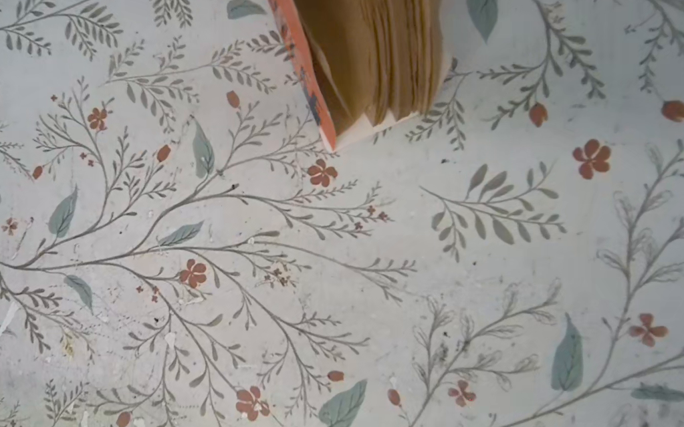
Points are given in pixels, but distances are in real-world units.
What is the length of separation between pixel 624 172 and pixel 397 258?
0.364 ft

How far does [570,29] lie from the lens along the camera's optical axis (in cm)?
25.6

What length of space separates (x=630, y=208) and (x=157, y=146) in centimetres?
24.3

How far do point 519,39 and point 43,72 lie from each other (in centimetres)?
26.9

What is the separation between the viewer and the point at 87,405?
0.245 metres

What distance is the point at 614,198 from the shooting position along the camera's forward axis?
255mm

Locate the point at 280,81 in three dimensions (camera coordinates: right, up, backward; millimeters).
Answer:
(-37, 69, -251)

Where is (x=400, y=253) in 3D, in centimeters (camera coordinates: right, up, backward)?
(2.7, -2.0, -25.2)

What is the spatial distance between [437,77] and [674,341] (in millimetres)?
161

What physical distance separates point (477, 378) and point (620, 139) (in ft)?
0.421

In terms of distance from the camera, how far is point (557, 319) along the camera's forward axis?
0.253m

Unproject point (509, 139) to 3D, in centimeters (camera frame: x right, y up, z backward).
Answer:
(7.9, 3.4, -25.4)

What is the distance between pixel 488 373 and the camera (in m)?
0.252

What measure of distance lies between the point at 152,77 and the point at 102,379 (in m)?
0.174

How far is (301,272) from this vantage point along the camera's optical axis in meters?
0.250

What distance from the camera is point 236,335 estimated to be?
248 millimetres

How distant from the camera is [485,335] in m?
0.252

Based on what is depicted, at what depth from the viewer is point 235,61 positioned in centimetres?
25.1
